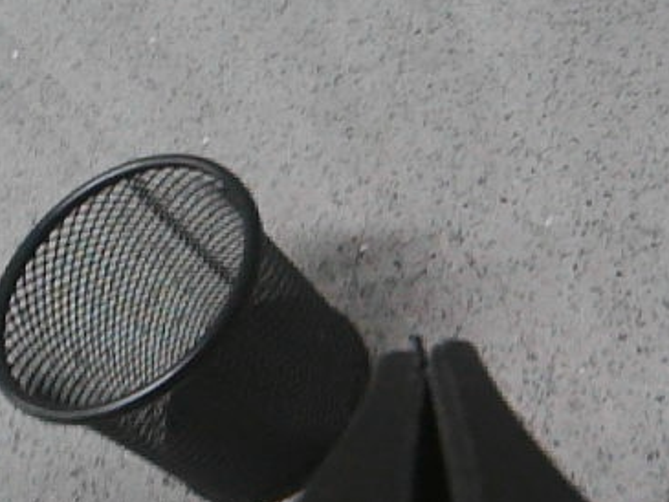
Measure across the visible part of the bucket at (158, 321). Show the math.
True span ≈ 8.1 cm
Edges: (126, 448), (250, 199)
Apparent span = √((250 − 126)² + (448 − 199)²) = 278 px
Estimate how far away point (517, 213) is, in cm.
34.8
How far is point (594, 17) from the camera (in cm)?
39.4
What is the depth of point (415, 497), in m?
0.079
